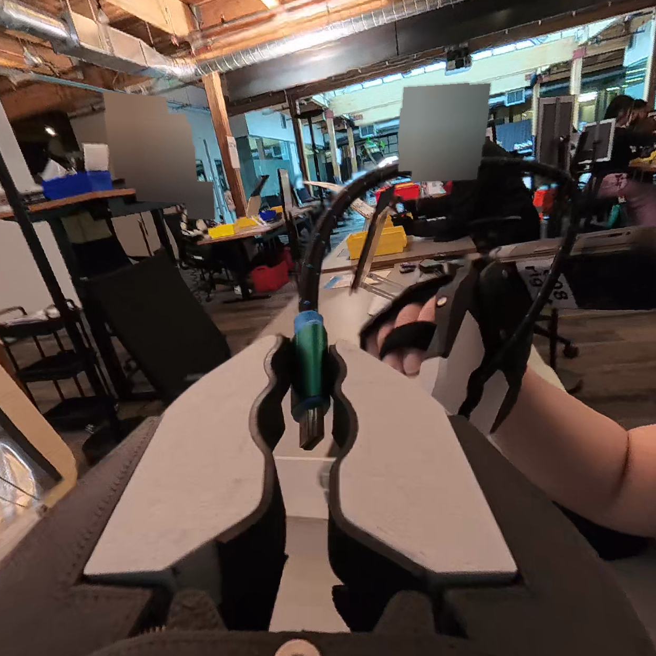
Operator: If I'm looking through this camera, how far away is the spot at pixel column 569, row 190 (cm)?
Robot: About 24 cm from the camera.
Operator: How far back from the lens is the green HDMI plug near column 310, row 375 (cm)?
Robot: Roughly 12 cm from the viewpoint.
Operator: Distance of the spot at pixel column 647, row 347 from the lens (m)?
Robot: Roughly 2.29 m.
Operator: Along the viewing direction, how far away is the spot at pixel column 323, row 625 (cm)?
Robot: Roughly 37 cm.
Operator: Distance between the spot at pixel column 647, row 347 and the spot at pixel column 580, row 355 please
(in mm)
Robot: ~322 mm
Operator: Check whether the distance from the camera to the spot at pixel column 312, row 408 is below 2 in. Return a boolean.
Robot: False
